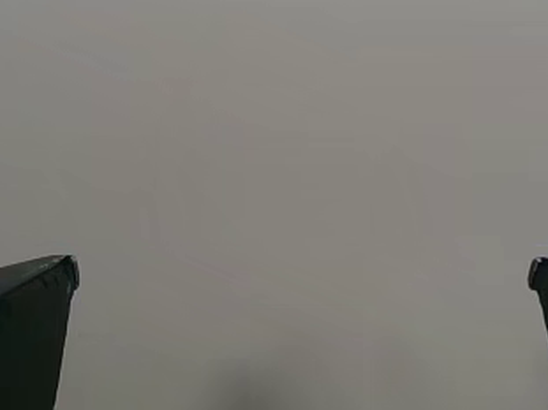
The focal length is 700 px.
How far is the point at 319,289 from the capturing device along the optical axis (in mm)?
164

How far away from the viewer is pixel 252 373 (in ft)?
0.464

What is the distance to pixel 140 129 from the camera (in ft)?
0.786

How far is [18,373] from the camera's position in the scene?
7.8cm

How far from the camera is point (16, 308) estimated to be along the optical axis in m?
0.079

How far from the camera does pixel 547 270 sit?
0.102 meters
